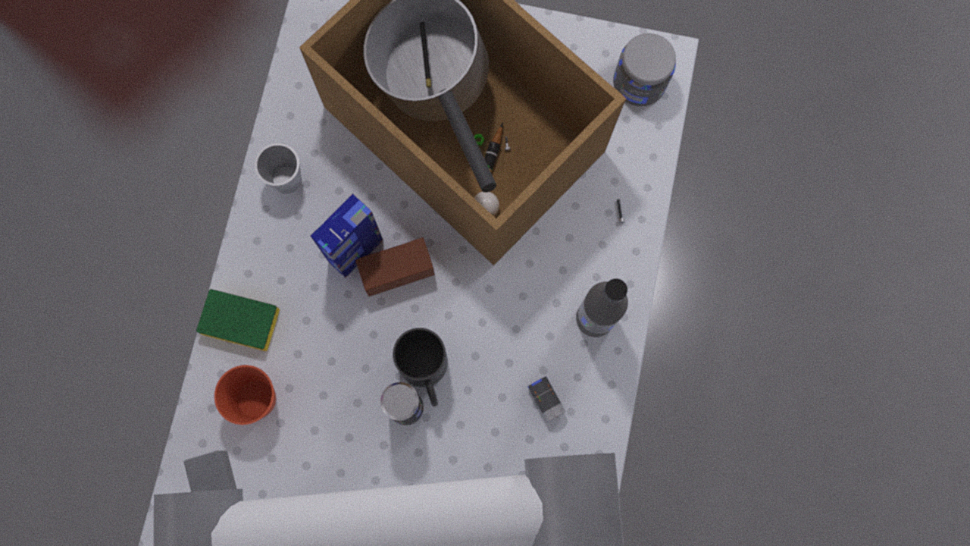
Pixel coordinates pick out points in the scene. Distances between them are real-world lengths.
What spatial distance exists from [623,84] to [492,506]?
89.6cm

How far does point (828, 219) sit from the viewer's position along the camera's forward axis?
2.270m

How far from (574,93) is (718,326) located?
984 millimetres

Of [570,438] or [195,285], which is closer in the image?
[570,438]

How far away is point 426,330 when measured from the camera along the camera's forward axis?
4.469 feet

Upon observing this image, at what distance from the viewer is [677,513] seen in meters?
2.125

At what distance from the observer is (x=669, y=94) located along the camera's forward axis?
1550mm

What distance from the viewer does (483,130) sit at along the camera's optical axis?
1532 millimetres

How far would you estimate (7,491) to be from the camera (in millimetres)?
2125

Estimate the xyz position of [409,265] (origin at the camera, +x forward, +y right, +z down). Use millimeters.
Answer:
(1433, -114, -12)

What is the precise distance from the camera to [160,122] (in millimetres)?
2310

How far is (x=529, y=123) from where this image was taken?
1.535 meters

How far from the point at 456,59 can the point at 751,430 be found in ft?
3.865

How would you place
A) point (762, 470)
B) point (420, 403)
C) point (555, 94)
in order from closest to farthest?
point (420, 403)
point (555, 94)
point (762, 470)

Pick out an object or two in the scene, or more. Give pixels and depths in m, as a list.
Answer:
- box (348, 235): 1.327 m
- bottle (602, 308): 1.301 m

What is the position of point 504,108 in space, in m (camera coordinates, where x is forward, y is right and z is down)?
(1.540, 0.031, -0.267)

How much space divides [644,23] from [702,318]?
0.752 meters

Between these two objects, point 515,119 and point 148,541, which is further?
point 515,119
